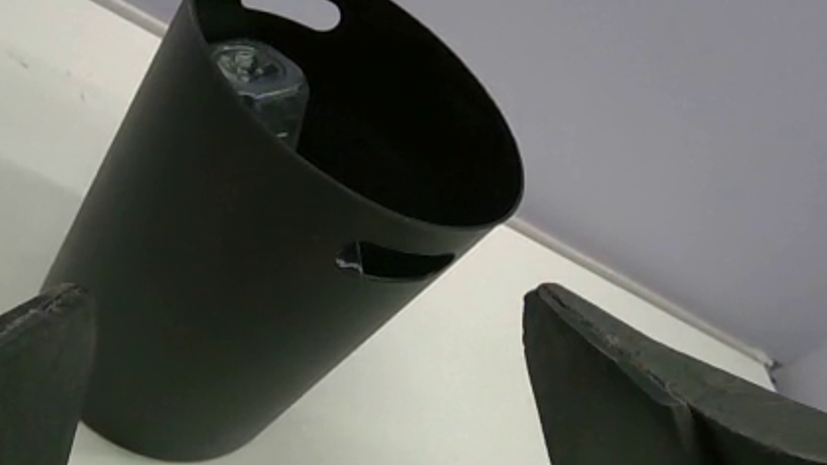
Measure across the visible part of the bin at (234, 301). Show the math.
True span ≈ 16.8 cm
Edges: (140, 88), (361, 344)
Span in the image = sqrt((361 - 140)^2 + (344 - 88)^2) = 338 px
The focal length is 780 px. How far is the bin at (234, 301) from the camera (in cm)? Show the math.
Distance from the camera = focal length * true span / span in the image = 780 * 16.8 / 338 = 38.8 cm
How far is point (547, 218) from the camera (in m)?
0.949
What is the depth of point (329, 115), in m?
0.493
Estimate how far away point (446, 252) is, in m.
0.352
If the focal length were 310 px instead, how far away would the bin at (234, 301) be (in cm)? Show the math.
Distance from the camera = focal length * true span / span in the image = 310 * 16.8 / 338 = 15.4 cm
